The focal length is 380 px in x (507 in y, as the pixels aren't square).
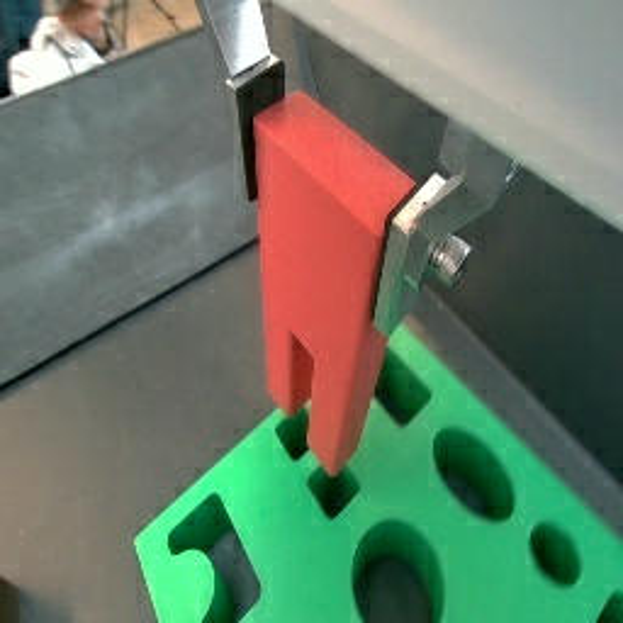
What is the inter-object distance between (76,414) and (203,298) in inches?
5.95

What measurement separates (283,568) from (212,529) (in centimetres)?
7.2

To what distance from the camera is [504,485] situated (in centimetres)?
24.8

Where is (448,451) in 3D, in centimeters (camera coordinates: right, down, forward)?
(10.7, 7.8, 27.9)

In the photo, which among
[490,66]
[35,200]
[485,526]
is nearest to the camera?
[490,66]

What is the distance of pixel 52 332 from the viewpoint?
400mm

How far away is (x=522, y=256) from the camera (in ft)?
1.00

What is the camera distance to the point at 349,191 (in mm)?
123

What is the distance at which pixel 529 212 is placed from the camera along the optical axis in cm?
29.2

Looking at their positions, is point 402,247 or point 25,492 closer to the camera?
point 402,247

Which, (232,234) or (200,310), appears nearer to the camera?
(200,310)

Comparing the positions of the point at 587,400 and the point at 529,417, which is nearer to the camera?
the point at 587,400

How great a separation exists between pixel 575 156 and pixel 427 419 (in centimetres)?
22.3

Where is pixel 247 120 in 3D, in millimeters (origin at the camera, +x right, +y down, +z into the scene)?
(-21, -53, 140)

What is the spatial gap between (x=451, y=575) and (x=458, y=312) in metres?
0.21

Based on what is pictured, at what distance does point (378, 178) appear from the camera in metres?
0.13

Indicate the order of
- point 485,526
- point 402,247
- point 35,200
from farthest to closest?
1. point 35,200
2. point 485,526
3. point 402,247

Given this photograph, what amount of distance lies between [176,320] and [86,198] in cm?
14.4

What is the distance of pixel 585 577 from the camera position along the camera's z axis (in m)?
0.21

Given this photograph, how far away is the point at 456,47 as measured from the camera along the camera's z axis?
2.74 inches

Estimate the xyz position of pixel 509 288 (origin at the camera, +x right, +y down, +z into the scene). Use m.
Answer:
(0.174, -0.015, 0.320)

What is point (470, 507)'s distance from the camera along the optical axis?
280mm

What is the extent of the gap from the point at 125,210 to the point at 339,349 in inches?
14.12
